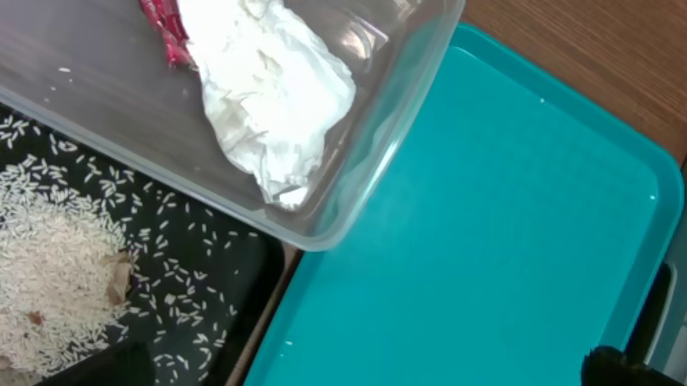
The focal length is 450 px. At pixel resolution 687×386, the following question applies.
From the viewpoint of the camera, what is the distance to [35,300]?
313 millimetres

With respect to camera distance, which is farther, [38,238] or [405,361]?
[405,361]

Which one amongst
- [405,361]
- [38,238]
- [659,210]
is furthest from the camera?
[659,210]

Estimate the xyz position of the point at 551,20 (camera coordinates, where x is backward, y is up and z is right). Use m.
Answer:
(-0.389, 0.153, 0.185)

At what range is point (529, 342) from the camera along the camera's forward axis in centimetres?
38.6

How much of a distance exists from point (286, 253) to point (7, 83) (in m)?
0.212

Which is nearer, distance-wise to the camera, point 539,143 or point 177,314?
point 177,314

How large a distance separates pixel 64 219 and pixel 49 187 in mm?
23

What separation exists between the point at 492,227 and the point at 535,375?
0.465ft

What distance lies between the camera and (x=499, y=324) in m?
0.380

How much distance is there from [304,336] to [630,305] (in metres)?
0.301

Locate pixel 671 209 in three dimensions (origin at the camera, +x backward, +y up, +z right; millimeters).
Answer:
(-400, -15, 307)

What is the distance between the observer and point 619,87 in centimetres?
40.4

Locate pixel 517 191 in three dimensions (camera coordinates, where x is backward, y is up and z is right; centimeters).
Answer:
(-38.2, 0.1, 15.1)

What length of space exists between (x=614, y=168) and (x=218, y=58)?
352 millimetres

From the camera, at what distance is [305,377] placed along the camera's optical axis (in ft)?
1.147

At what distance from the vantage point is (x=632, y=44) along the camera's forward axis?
40.6 cm

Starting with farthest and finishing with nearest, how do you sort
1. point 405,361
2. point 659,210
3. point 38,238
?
point 659,210, point 405,361, point 38,238

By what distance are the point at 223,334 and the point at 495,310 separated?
224 millimetres

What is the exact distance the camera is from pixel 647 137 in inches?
16.16

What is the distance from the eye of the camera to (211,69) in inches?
11.64

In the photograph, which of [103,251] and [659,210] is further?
[659,210]

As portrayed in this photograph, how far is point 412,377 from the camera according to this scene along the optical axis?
36.6 centimetres
